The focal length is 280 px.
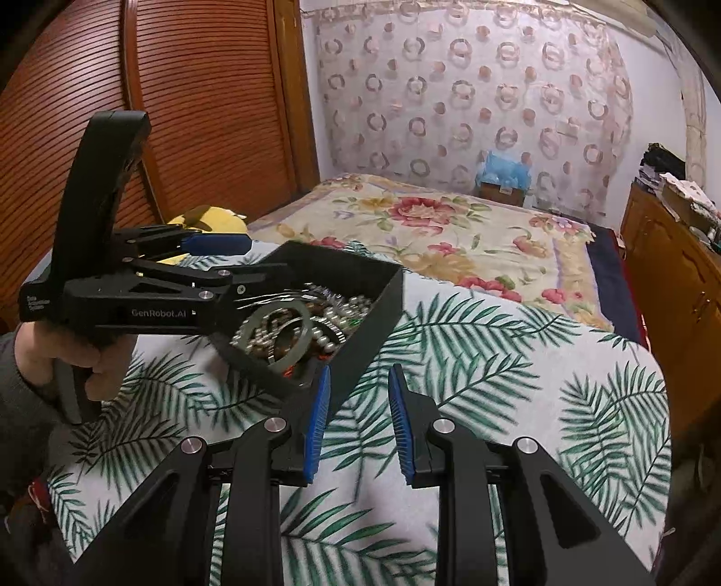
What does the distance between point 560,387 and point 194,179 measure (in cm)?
112.5

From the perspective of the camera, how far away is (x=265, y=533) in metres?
0.04

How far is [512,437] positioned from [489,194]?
1735 millimetres

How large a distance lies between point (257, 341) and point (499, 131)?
6.492ft

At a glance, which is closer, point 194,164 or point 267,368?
point 267,368

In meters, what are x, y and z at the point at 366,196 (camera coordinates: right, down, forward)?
(0.032, -0.498, 1.218)

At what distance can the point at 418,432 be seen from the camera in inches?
3.09

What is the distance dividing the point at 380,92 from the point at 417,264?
1.65m

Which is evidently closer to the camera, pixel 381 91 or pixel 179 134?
pixel 179 134

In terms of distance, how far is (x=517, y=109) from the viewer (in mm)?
1260

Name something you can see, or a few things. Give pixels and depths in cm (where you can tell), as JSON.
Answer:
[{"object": "black open box", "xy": [374, 311], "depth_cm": 19.3}, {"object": "palm-leaf cloth", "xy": [496, 383], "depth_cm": 19.2}, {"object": "pale green bangle", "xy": [295, 347]}]

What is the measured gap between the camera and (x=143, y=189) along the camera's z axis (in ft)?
2.19

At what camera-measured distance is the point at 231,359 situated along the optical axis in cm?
20.8

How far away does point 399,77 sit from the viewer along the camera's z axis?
4.772ft

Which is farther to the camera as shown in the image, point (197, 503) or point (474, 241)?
point (474, 241)

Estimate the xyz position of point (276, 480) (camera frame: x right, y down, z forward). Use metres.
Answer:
(-0.022, 0.047, 0.061)

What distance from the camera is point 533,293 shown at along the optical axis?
659 mm

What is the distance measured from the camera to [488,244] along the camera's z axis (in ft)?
2.89
